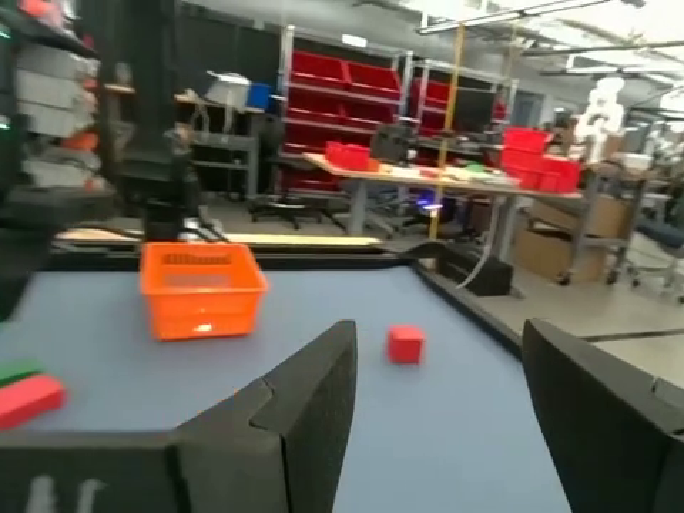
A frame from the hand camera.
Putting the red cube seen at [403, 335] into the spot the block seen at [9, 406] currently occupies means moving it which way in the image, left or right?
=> left
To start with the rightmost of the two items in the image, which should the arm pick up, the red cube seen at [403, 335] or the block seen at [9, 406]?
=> the red cube
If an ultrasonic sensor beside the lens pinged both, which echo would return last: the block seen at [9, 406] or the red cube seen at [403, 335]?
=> the red cube
